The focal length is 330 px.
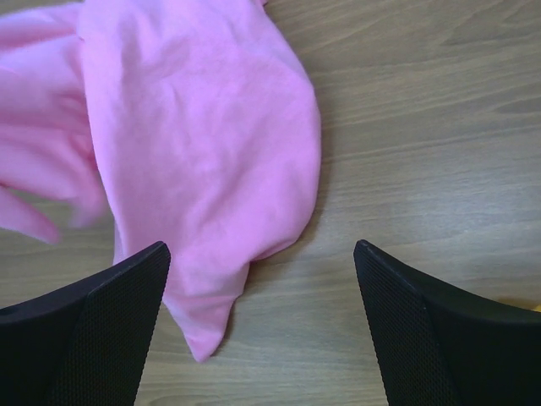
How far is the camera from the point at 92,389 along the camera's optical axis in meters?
0.087

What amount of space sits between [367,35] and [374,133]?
0.082 m

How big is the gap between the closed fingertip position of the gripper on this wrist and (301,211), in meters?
0.097

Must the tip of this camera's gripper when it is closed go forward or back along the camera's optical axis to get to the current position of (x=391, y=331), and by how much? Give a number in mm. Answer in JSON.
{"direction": "back", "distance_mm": 46}

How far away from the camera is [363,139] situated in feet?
0.839

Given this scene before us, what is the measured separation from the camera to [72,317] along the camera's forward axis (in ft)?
0.259

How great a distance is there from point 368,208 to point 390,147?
4.9cm

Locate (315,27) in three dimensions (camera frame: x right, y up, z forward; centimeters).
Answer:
(3.7, 15.1, 28.1)

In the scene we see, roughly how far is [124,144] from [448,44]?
24.6 cm

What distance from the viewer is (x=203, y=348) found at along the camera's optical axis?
0.874 feet

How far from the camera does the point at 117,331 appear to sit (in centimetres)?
10.1

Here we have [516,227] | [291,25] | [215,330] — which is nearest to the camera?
[516,227]

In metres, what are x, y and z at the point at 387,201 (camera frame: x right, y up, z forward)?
(0.085, 0.002, 0.244)

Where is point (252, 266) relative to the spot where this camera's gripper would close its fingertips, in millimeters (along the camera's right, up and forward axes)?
(-11, -31, 125)

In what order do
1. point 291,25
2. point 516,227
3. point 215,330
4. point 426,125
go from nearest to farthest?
point 516,227 < point 426,125 < point 215,330 < point 291,25

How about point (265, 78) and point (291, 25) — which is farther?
point (291, 25)

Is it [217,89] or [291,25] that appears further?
[291,25]

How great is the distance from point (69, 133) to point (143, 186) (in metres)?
0.070

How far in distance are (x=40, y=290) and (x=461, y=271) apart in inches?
15.94

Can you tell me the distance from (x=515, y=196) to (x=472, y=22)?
5.12 inches

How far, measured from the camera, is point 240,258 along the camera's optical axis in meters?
0.236

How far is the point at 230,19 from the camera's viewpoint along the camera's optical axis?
0.226 metres

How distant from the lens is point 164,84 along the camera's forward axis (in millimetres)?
230

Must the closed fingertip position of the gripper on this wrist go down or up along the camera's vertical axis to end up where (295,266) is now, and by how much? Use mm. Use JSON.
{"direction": "down", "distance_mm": 29}

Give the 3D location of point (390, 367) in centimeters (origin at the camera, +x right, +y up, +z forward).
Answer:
(3.7, -5.2, 10.5)

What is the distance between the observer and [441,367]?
7.2 cm

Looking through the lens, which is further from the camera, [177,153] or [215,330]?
[215,330]
